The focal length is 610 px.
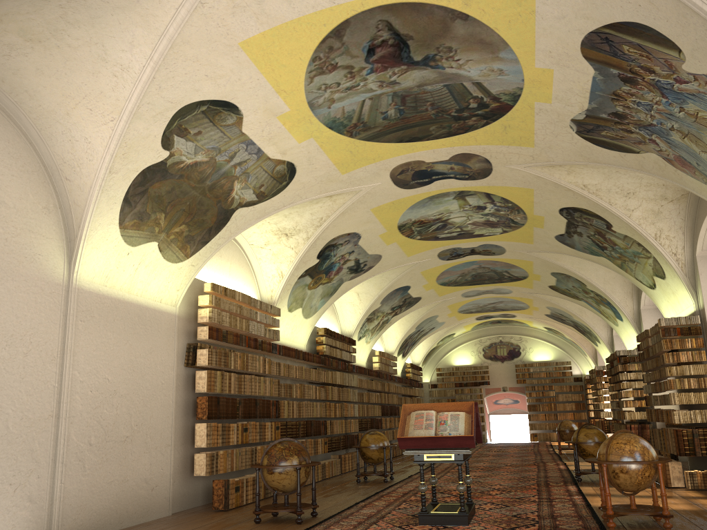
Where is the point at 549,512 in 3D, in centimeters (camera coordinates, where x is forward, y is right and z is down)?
(1082, 346, 416)

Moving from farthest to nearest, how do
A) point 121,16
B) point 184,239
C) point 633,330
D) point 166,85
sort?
point 633,330 > point 184,239 > point 166,85 > point 121,16

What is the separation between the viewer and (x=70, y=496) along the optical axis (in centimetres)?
960

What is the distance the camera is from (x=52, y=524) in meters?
9.25

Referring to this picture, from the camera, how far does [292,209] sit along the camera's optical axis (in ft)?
50.3

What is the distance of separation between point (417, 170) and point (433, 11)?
592 cm

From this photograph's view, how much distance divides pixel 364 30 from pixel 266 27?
149 centimetres

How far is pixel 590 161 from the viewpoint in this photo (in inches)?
496

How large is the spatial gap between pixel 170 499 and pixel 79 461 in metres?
2.86

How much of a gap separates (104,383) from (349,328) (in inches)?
582

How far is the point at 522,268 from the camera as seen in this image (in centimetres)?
2402

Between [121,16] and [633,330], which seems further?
[633,330]

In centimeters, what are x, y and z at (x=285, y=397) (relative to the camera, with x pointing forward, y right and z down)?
(1703, -189, 334)

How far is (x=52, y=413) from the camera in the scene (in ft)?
31.2

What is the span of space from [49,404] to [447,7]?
843 centimetres

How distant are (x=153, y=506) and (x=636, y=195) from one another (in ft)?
40.5

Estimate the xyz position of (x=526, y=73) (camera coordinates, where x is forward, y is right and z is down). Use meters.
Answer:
(10.14, 2.86, -3.38)

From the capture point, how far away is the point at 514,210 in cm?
1727

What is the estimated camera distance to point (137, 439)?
1135 centimetres

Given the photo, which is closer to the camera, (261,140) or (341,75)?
(341,75)

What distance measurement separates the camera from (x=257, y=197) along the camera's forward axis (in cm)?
1320

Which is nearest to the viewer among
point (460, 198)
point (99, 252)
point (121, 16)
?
point (121, 16)

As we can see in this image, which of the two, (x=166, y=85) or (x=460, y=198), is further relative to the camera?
(x=460, y=198)
